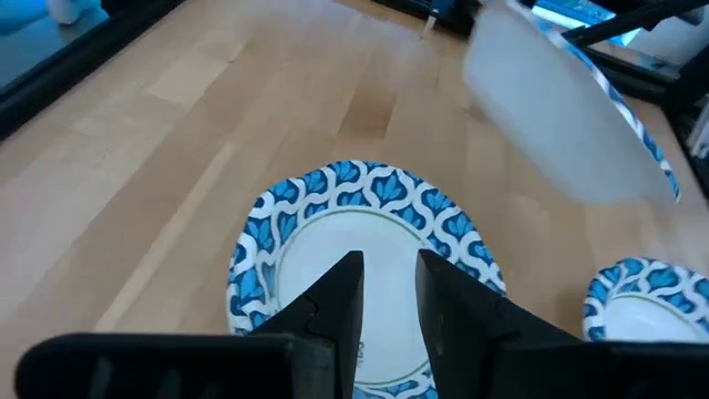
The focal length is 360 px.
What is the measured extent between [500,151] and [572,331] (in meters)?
0.21

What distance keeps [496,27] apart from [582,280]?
0.822 feet

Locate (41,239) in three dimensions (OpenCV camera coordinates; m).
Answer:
(-0.220, 0.025, 0.247)

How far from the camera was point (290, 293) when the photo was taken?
0.829 ft

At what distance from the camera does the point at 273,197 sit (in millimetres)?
239

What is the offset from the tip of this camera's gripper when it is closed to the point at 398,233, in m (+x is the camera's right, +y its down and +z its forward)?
(0.024, 0.005, 0.189)

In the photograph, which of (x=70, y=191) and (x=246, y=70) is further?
(x=246, y=70)

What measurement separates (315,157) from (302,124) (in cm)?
4.6

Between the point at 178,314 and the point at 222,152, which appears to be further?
the point at 222,152

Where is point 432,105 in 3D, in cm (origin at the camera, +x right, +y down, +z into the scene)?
(9.3, -12.2, 44.4)

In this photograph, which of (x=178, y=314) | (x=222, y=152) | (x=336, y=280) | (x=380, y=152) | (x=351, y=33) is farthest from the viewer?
(x=351, y=33)

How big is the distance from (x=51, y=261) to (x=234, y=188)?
133 millimetres

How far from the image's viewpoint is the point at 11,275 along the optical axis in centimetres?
23.1

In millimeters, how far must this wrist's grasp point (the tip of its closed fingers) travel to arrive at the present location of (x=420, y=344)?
166

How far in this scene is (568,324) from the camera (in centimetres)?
30.9

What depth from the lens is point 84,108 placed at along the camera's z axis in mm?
319

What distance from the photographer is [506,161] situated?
16.39 inches

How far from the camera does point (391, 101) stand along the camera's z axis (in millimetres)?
429

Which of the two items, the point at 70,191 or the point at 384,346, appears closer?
the point at 384,346

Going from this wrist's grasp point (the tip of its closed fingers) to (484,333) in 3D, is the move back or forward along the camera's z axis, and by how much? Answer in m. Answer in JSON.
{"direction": "back", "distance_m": 0.048}

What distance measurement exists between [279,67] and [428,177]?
21.6cm

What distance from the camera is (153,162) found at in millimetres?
304

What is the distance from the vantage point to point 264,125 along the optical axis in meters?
0.36

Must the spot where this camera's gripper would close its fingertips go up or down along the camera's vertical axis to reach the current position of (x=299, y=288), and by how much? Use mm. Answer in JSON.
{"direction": "down", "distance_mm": 42}

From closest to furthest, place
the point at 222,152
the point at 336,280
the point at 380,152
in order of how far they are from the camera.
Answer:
1. the point at 336,280
2. the point at 222,152
3. the point at 380,152

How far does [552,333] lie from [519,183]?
1.218ft

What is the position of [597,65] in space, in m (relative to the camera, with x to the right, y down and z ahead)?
(0.398, -0.229, 0.588)
